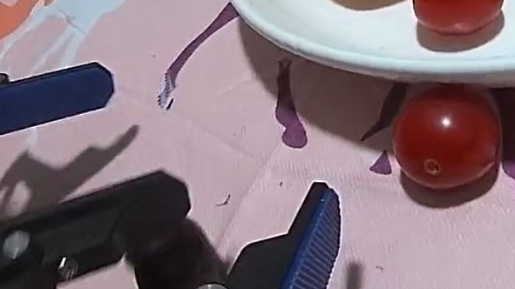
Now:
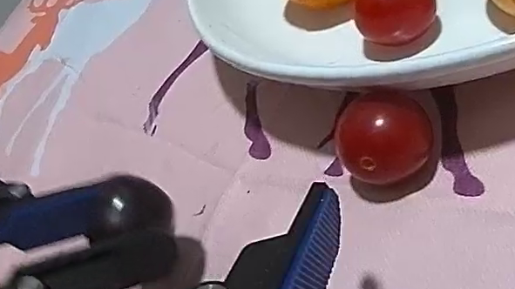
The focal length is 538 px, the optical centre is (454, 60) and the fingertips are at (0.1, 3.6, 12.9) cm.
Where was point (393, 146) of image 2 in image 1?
[460, 149]
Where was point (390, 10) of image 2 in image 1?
out of view
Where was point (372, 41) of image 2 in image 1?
[430, 29]
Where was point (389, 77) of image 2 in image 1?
[452, 73]
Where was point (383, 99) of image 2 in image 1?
[452, 97]
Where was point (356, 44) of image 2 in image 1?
[409, 31]
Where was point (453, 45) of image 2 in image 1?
out of view
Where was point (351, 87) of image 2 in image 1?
[402, 78]
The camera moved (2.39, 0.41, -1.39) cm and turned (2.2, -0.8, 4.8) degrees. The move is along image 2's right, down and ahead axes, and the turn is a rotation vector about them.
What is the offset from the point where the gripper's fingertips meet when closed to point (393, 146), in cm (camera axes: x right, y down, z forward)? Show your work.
Same point in image 1: (460, 149)
Lens distortion: small
Corrected for the turn = (460, 149) rotated by (-2.2, 0.8, -4.8) degrees = (476, 169)
Shift in x = 476 - 393 = 83 px
Pixels from centre = 476 - 454 = 22 px
Depth = (focal length * move right - pixels from centre * move ahead) / shift = (538 * 2.39 - 22 * (-1.39)) / 83 = (1285.82 - (-30.58)) / 83 = 1316.4 / 83 = 15.9 cm
Right of the camera = (x - centre x) * depth / focal length = (393 - 454) * 15.9 / 538 = -1.8 cm
Down from the camera = (y - centre y) * depth / focal length = (146 - 60) * 15.9 / 538 = 2.5 cm
From the fingertips = (right, down, depth) - fingertips = (-1.8, 2.5, 15.9) - (0.1, 3.6, 12.9) = (-1.9, -1.1, 3.0) cm
Would the fingertips close on that exact spot? no
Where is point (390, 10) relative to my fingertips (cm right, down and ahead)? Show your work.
Same point in image 1: out of view, so can't triangulate
Depth ≈ 18.5 cm
Right of the camera = (x - centre x) * depth / focal length = (390 - 454) * 18.5 / 538 = -2.2 cm
Down from the camera = (y - centre y) * depth / focal length = (10 - 60) * 18.5 / 538 = -1.7 cm
From the fingertips = (right, down, depth) - fingertips = (-2.2, -1.7, 18.5) - (0.1, 3.6, 12.9) = (-2.3, -5.3, 5.6) cm
Would the fingertips close on that exact spot? no
